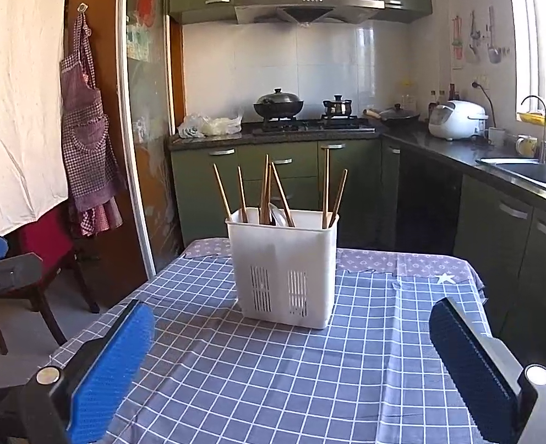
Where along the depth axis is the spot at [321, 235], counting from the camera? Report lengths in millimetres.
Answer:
403 mm from the camera.
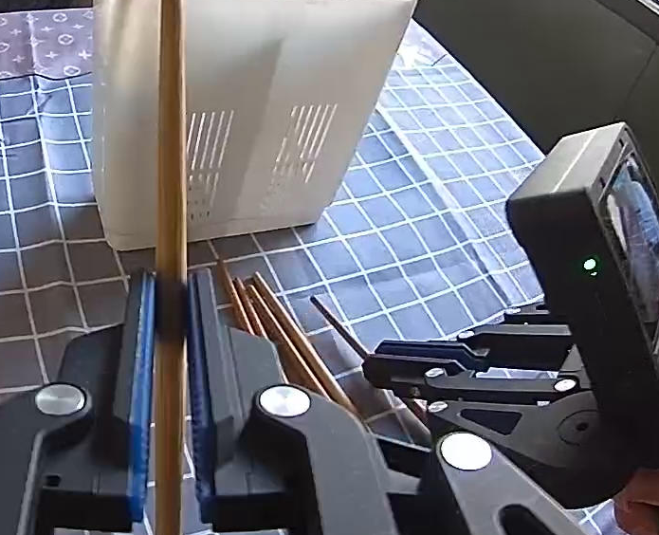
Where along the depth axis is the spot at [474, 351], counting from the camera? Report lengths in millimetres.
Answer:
272 mm from the camera.
